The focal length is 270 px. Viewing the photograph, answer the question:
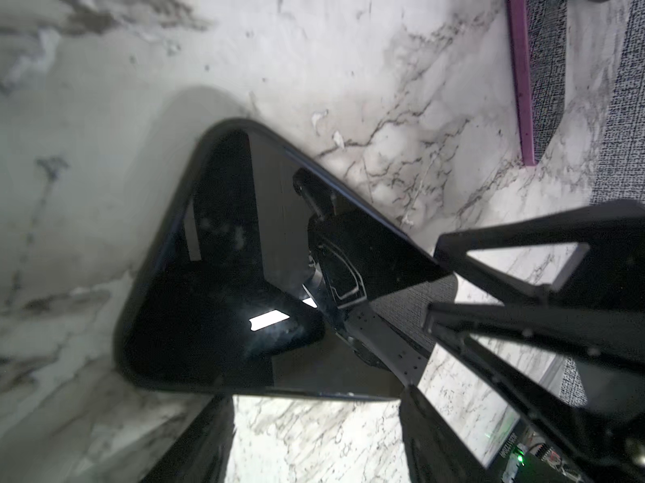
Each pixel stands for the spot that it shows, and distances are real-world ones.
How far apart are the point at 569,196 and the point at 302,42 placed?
0.396 metres

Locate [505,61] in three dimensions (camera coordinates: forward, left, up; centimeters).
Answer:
(18.1, -11.8, 10.9)

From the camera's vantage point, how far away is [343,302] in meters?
0.112

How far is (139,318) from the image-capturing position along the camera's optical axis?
72 mm

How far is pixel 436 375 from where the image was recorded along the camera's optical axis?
0.198 meters

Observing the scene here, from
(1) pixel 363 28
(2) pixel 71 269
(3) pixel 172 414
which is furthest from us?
(1) pixel 363 28

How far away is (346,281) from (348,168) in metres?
0.044

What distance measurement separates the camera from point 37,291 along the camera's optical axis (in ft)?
0.196

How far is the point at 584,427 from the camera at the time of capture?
99 mm

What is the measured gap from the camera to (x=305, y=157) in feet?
0.313

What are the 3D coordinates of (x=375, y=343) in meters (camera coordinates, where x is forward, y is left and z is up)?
(0.126, -0.024, -0.045)

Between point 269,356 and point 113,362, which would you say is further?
point 269,356

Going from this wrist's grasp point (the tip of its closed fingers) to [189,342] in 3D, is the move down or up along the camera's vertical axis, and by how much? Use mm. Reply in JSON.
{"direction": "up", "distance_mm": 24}

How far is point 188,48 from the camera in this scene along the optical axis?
0.071 metres

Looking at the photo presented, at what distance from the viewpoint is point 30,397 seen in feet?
0.203

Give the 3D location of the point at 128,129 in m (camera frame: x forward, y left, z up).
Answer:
(0.066, 0.048, 0.026)

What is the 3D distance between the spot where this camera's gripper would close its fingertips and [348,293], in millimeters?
40

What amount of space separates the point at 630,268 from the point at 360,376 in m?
0.123

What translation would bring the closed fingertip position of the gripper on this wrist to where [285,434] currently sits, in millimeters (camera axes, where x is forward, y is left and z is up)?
(22, 12, -26)

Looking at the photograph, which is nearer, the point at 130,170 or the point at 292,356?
the point at 130,170

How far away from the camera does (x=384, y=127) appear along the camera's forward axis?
0.122m

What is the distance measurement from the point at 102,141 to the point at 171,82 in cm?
2.2

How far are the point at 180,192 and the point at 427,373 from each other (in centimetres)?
18.8

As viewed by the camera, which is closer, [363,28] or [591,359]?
[591,359]

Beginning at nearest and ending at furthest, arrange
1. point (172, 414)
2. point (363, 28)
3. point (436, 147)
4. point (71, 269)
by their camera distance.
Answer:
point (71, 269) → point (172, 414) → point (363, 28) → point (436, 147)

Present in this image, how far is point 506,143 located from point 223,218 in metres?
0.214

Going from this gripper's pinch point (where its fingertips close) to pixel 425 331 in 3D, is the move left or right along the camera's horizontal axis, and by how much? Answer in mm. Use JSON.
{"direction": "right", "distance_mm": 46}
